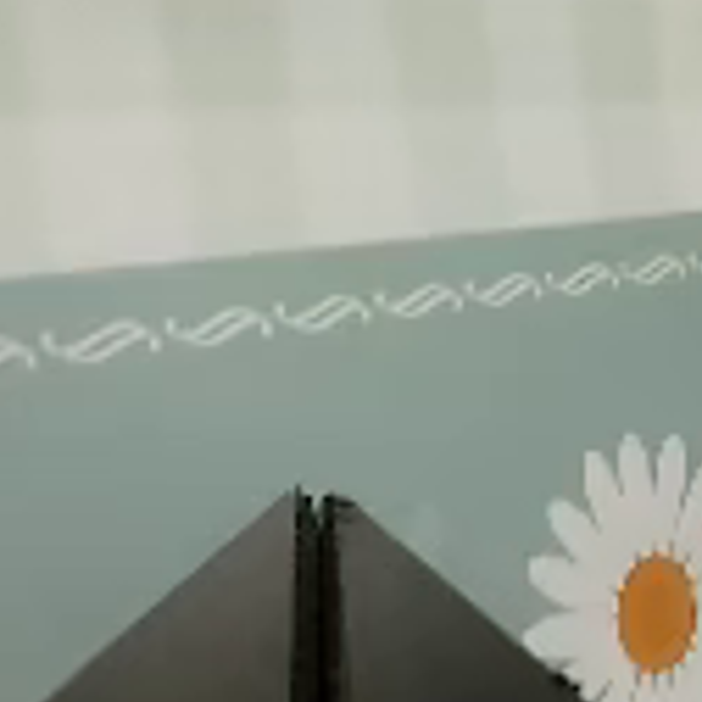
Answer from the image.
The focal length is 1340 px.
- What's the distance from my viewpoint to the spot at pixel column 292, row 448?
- 0.374 m
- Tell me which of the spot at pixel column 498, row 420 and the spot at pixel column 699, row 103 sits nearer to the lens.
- the spot at pixel column 498, row 420
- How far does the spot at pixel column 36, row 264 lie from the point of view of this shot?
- 0.335 m
